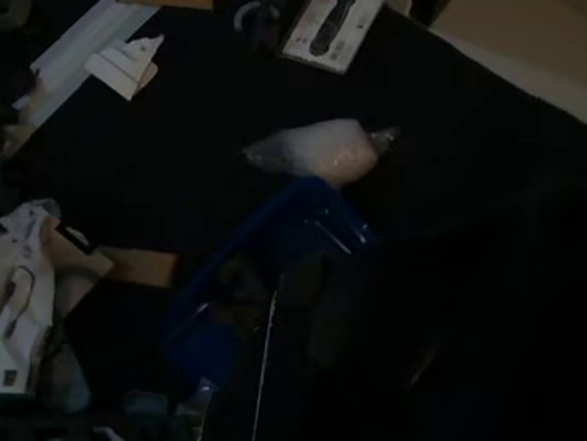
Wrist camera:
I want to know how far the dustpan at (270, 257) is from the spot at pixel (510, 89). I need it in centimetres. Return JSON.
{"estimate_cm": 31.9}
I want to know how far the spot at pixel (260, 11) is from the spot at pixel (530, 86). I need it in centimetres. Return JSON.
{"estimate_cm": 30.5}
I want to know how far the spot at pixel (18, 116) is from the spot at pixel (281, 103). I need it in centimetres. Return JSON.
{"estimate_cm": 25.7}
